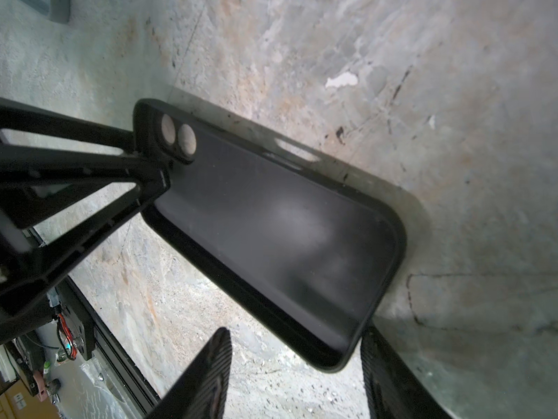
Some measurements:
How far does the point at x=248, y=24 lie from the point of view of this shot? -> Roughly 9.6 centimetres from the viewpoint.
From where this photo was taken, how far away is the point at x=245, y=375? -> Maybe 14.8 centimetres.
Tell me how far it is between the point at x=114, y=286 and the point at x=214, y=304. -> It comes to 15.2 centimetres.
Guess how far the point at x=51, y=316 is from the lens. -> I'd say 33.0 centimetres.
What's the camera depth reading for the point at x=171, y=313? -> The point at x=171, y=313 sits about 18.7 centimetres away.
